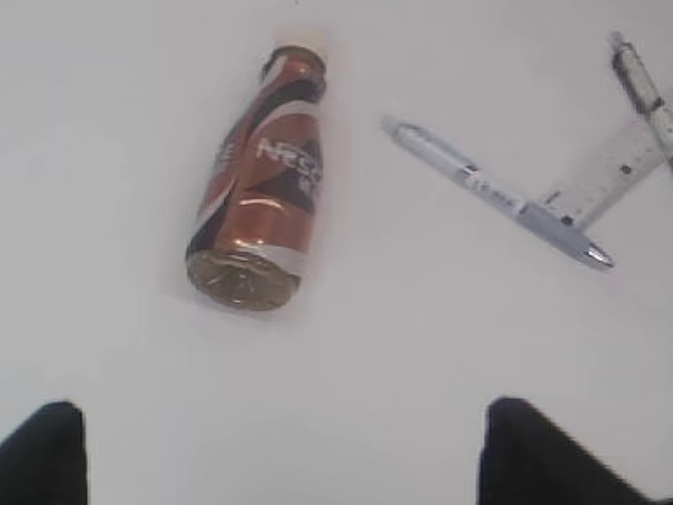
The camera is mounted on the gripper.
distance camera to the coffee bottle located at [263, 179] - 414 millimeters.
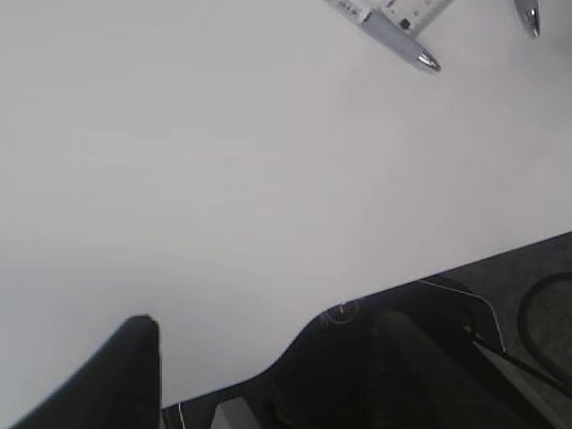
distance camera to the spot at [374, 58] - 385 millimeters.
